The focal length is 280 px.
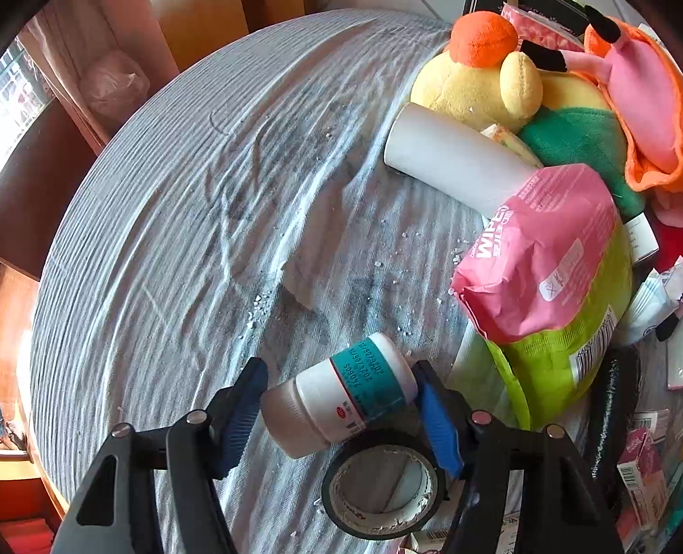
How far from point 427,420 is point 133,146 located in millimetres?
337

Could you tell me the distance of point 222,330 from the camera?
0.134m

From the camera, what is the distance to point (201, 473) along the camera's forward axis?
48 millimetres

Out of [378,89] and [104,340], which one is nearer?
[104,340]

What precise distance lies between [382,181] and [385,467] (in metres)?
0.161

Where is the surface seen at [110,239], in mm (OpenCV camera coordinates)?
(-183, -33, 160)

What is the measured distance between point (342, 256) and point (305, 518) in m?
0.143

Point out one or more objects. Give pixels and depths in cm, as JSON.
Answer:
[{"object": "white roll", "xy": [452, 165], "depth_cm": 13.3}, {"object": "white pill bottle", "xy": [337, 405], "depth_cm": 9.3}, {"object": "black tape roll", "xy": [384, 490], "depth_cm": 10.3}]

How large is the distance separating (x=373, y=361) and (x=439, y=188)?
11.0cm

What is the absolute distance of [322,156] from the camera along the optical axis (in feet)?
0.574

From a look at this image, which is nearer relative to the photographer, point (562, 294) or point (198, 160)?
point (562, 294)

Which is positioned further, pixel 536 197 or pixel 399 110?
pixel 399 110

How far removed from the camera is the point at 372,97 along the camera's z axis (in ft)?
0.668

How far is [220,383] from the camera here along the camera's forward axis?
0.407ft

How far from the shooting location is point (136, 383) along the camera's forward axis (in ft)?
0.401

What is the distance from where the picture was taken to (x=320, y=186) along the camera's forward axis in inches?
6.42

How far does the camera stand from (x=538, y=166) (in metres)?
0.128

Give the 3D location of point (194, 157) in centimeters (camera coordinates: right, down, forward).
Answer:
(-11.7, -9.8, 18.3)
